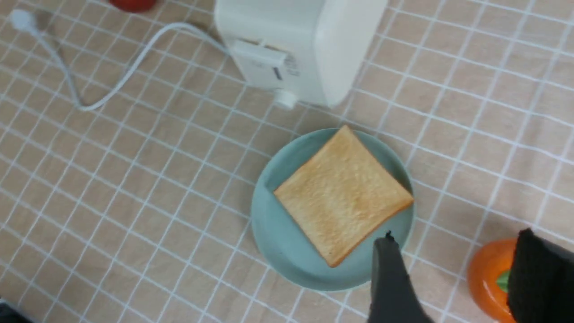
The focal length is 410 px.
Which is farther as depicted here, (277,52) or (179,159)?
(179,159)

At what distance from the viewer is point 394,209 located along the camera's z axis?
16.67 inches

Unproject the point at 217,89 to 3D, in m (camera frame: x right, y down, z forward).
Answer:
(-0.108, -0.110, 0.562)

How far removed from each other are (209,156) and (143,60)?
198 mm

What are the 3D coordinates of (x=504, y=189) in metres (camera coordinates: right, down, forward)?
(0.223, 0.022, 0.436)

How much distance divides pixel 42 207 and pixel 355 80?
1.541 feet

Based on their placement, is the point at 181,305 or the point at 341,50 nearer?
the point at 341,50

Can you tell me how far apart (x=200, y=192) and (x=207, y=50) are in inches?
8.18

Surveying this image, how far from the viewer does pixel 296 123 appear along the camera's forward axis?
517 mm

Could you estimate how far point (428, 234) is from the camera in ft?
1.447

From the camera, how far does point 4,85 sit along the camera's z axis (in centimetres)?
67.1

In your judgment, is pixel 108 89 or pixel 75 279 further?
pixel 108 89

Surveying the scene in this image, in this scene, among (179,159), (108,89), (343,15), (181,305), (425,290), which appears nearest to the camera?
(343,15)

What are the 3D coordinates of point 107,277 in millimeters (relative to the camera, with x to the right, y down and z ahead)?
(-240, 140, 523)

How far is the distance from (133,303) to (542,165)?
0.497 m

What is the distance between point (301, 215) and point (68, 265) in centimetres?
33.2

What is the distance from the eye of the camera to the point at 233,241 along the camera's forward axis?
0.495 m

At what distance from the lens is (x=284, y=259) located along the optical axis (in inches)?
18.44

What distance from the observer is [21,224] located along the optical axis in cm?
58.1

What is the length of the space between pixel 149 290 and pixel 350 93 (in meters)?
0.349

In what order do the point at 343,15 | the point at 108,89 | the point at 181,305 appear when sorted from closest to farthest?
the point at 343,15 → the point at 181,305 → the point at 108,89

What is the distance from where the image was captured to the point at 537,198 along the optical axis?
42.6 cm

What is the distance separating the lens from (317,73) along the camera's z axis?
39.6 centimetres
